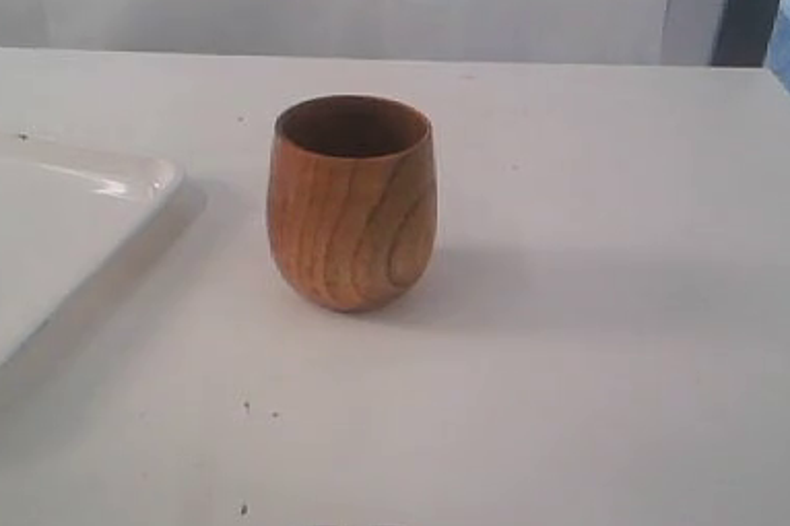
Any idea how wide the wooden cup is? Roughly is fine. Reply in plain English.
7 cm
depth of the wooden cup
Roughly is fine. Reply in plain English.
Approximately 42 cm.
